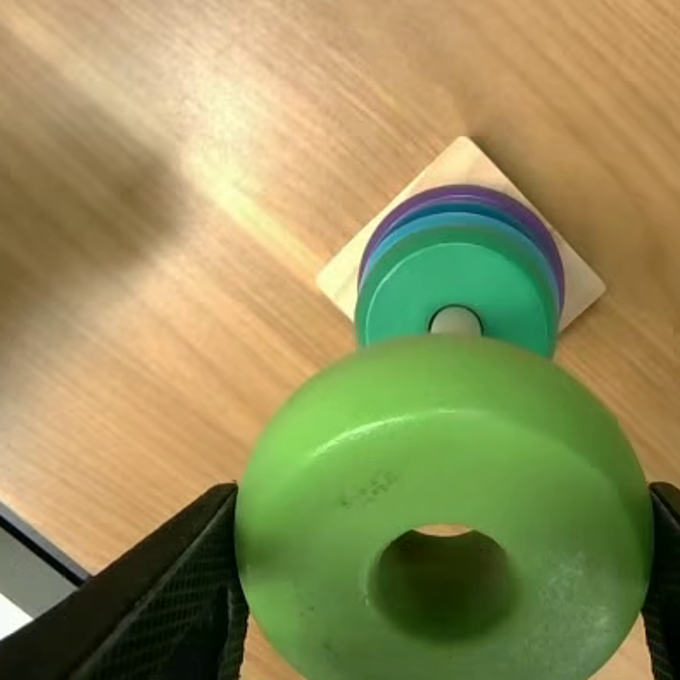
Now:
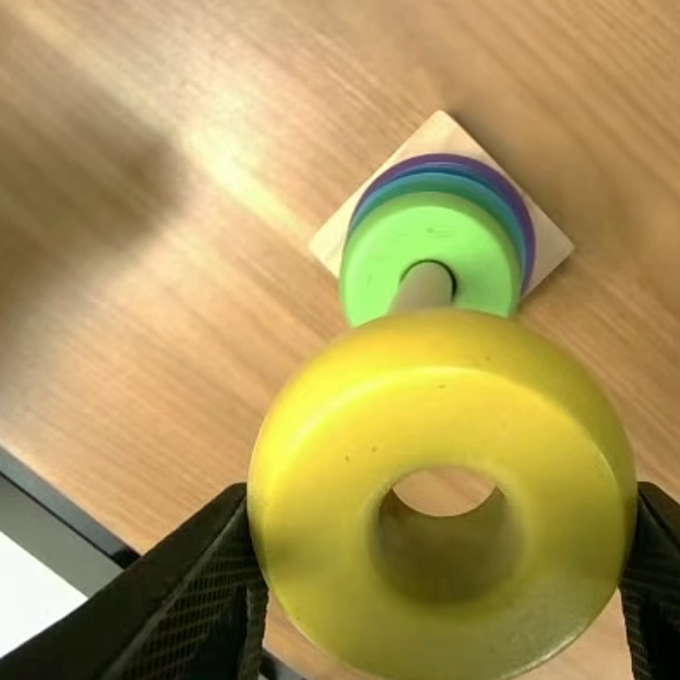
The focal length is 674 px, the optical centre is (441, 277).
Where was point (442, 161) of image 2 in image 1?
[465, 193]
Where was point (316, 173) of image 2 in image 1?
[325, 200]
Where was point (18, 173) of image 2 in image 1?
[1, 193]
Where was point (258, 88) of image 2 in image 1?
[263, 107]
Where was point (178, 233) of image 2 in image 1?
[174, 262]
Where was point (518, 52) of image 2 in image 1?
[548, 73]
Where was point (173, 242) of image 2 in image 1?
[169, 271]
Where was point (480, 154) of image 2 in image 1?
[506, 185]
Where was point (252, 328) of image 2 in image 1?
[253, 366]
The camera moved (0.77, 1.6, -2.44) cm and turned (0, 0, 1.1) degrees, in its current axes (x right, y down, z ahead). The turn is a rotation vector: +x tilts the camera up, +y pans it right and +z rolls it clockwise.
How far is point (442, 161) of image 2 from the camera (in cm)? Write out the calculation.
Same point in image 1: (465, 193)
Lens distortion: small
With the camera's turn undone = (465, 193) rotated by (0, 0, -1.1) degrees = (463, 193)
Parallax in y = 193 − 161 = 32 px
Pixels from centre = 193 − 277 = -84 px
Depth = (focal length × move down − pixels from centre × move ahead) / parallax = (674 × 1.6 − (-84) × (-2.44)) / 32 = (1078.4 − 204.96) / 32 = 873.44 / 32 = 27.3 cm
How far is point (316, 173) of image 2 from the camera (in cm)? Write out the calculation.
Same point in image 1: (325, 200)
Lens distortion: small
With the camera's turn undone = (325, 200) rotated by (0, 0, -1.1) degrees = (324, 202)
Parallax in y = 202 − 173 = 29 px
Pixels from centre = 202 − 277 = -75 px
Depth = (focal length × move down − pixels from centre × move ahead) / parallax = (674 × 1.6 − (-75) × (-2.44)) / 29 = (1078.4 − 183) / 29 = 895.4 / 29 = 30.9 cm
